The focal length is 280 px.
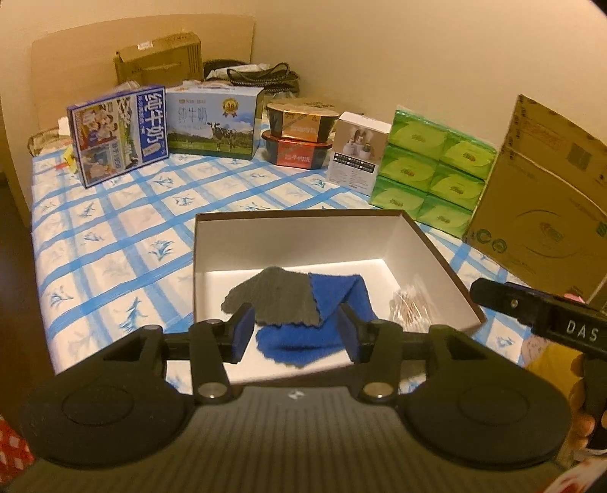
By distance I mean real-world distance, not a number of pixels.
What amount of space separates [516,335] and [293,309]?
1.479 ft

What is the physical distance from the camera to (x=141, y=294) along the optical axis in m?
0.39

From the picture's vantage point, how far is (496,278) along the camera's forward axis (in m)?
0.53

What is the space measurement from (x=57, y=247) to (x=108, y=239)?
128mm

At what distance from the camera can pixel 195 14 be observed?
1123 millimetres

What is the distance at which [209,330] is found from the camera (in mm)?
90

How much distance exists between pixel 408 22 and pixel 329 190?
92.3cm

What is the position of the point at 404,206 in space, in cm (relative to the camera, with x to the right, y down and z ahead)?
(26.7, -8.2, 66.4)

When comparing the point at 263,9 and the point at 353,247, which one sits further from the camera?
the point at 263,9

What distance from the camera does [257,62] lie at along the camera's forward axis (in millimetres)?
1555

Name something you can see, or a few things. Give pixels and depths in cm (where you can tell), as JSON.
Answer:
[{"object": "blue cloth", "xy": [342, 300]}, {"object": "white box", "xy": [414, 243], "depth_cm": 44.3}]

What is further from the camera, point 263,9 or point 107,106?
point 263,9

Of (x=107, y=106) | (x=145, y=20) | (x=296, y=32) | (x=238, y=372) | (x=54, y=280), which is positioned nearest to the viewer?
(x=238, y=372)

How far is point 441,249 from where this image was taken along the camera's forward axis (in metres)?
0.59

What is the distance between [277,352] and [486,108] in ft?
3.76

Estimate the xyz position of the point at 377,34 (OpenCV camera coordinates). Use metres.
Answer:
(0.370, -0.944, 1.007)

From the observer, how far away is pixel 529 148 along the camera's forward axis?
42.6 cm

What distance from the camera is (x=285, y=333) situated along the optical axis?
14.05 inches
